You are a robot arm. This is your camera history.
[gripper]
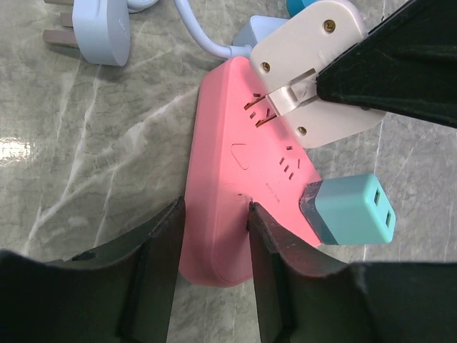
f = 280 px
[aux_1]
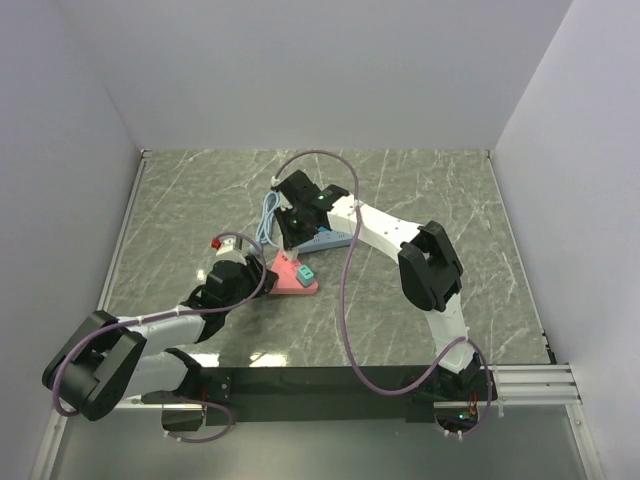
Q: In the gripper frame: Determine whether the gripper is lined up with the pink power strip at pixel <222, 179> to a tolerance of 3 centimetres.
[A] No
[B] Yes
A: B
